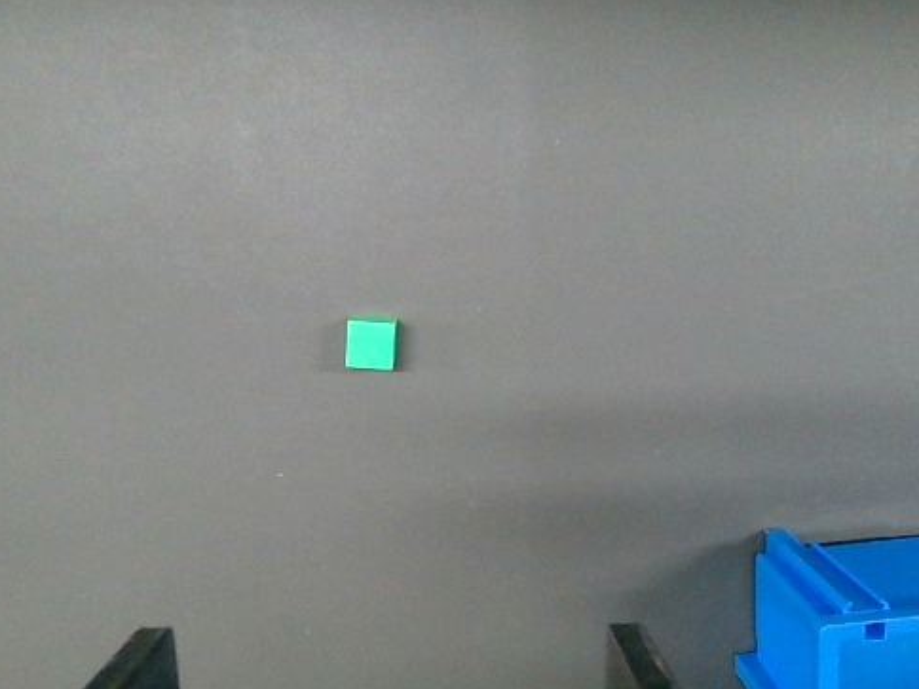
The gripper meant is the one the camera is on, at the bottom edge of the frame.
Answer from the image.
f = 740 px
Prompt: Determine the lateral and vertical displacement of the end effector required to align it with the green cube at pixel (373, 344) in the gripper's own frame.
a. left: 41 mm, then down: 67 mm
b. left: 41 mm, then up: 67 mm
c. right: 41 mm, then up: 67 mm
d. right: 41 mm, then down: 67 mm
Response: b

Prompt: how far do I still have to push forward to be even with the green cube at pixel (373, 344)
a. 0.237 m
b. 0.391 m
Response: b

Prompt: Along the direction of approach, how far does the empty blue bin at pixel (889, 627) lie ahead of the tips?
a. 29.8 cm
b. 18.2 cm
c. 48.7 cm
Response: a

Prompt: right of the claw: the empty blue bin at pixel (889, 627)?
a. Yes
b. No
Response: a

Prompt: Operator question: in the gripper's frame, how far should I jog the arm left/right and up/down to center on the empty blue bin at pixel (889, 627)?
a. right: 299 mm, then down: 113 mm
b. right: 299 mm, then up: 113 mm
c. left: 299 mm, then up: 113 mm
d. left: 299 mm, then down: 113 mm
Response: a

